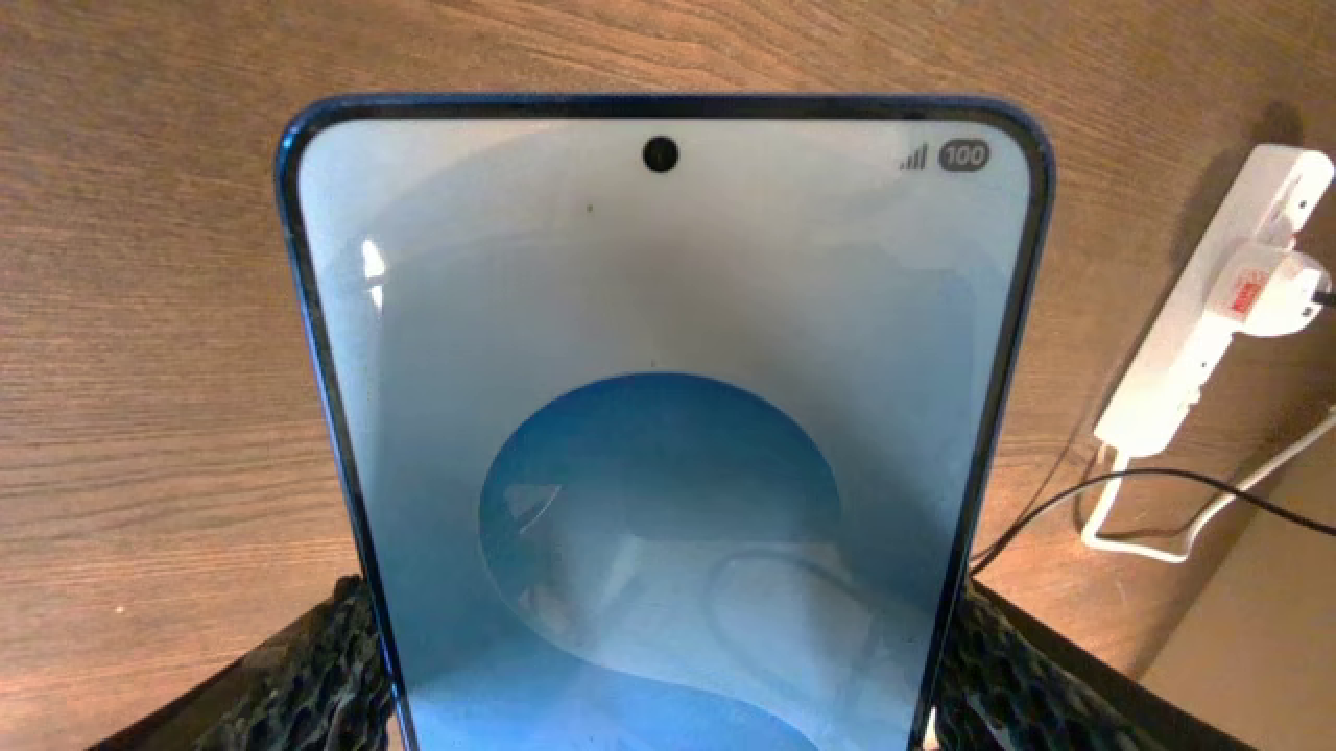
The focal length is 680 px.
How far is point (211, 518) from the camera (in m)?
0.23
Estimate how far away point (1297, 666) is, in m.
0.59
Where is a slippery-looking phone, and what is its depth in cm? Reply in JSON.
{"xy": [664, 299], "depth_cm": 6.8}
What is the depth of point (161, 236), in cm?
18.6
